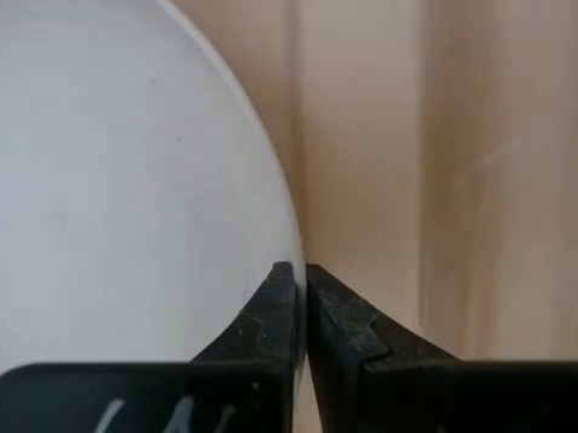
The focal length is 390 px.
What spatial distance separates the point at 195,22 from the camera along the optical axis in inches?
6.11

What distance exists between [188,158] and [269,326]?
3.28 inches

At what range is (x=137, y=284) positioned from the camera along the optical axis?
0.488 feet

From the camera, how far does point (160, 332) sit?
14.9cm

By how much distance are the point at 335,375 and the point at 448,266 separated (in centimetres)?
9.7

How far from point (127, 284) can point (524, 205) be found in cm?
15.2

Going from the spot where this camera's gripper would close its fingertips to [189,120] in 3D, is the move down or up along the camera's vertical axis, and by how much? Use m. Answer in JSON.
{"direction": "up", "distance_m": 0.053}

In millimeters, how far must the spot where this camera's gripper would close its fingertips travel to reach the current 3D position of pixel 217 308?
45

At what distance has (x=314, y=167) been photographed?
0.16 metres

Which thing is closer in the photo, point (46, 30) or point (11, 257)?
point (46, 30)

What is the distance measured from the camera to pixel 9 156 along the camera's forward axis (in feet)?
0.48

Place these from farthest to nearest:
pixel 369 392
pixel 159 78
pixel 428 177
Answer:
pixel 428 177 → pixel 159 78 → pixel 369 392

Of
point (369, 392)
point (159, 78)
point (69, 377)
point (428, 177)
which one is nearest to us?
point (69, 377)

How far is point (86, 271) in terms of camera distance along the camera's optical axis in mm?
152

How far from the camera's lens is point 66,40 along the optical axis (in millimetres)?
131

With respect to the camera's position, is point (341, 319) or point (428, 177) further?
point (428, 177)

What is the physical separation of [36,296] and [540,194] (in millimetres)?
202

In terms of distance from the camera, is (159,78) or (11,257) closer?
(159,78)

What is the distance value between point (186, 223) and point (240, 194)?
0.03 metres

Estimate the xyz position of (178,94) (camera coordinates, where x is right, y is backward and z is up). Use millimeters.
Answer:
(-37, -130, 41)

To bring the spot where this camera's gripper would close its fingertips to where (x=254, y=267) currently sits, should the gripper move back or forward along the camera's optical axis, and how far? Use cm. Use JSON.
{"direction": "forward", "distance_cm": 2.3}

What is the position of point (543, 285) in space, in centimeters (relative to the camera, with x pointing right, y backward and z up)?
(9.4, -14.9, -2.6)

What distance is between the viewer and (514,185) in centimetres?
14.6

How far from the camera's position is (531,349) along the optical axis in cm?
15.4

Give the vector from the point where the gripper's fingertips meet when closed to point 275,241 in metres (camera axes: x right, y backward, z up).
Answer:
(-0.008, -0.017, 0.012)

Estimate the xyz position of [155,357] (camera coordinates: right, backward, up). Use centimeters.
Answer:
(-5.3, -15.0, -5.6)
